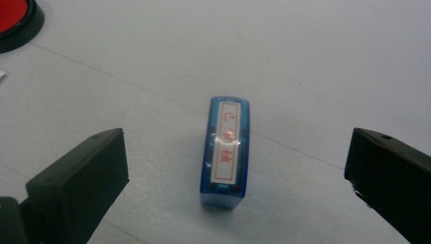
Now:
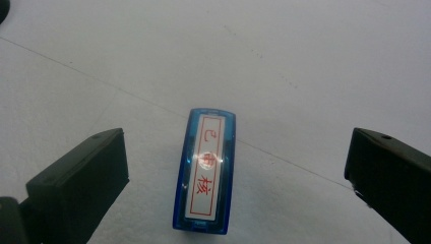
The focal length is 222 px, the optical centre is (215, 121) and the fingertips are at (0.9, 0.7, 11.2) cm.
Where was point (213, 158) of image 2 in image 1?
[232, 135]
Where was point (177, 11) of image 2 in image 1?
[190, 19]
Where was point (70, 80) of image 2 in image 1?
[98, 81]
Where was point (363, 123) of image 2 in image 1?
[363, 122]
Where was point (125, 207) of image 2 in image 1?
[150, 190]
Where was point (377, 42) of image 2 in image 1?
[375, 44]
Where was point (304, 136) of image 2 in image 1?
[309, 127]
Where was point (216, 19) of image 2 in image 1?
[225, 26]
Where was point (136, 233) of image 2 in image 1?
[161, 212]
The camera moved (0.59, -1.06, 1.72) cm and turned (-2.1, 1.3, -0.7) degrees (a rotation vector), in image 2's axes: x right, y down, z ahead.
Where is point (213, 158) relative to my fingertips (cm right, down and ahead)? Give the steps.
Match in image 1: (232, 135)
Lens distortion: small
With the camera's turn undone = (232, 135) rotated by (2.1, -1.3, 0.7) degrees = (227, 127)
Parallax in y = 127 - 158 = -31 px
Pixels from centre = 127 - 121 = 6 px
Depth = (focal length * move down - pixels from centre * move ahead) / parallax = (222 * (-1.06) - 6 * 1.72) / (-31) = (-235.32 - 10.32) / (-31) = -245.64 / (-31) = 7.9 cm
Right of the camera = (x - centre x) * depth / focal length = (213 - 215) * 7.9 / 222 = -0.1 cm
Down from the camera = (y - centre y) * depth / focal length = (158 - 121) * 7.9 / 222 = 1.3 cm
From the fingertips = (right, down, depth) - fingertips = (-0.1, 1.3, 7.9) - (0.9, 0.7, 11.2) = (-1.0, 0.6, -3.3) cm
Between the fingers? maybe
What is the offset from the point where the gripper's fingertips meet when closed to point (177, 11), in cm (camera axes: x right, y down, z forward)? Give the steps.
Match in image 1: (190, 19)
Lens distortion: small
With the camera's turn undone = (190, 19) rotated by (2.1, -1.3, 0.7) degrees = (186, 8)
Parallax in x = 186 - 177 = 9 px, too small to triangulate
Estimated depth ≈ 18.5 cm
Right of the camera = (x - centre x) * depth / focal length = (177 - 215) * 18.5 / 222 = -3.2 cm
Down from the camera = (y - centre y) * depth / focal length = (11 - 121) * 18.5 / 222 = -9.2 cm
From the fingertips = (right, down, depth) - fingertips = (-3.2, -9.2, 18.5) - (0.9, 0.7, 11.2) = (-4.1, -9.9, 7.3) cm
Between the fingers? no
